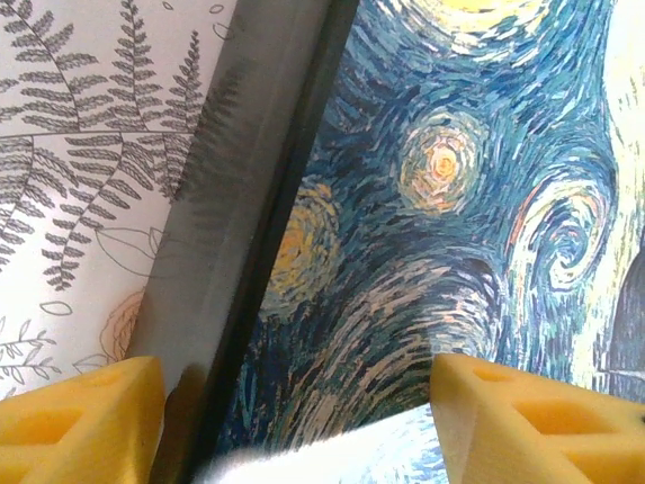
### In the wrist view, how should the gripper be shifted to sit in line with the box lid located at 466,169?
Options: 0.034 m left, 0.042 m down | 0.034 m right, 0.042 m down | 0.034 m left, 0.042 m up | 0.034 m right, 0.042 m up
0.034 m right, 0.042 m up

### What distance separates the box lid located at 466,169 from the camera?
Options: 0.271 m | 0.154 m | 0.478 m | 0.088 m
0.088 m

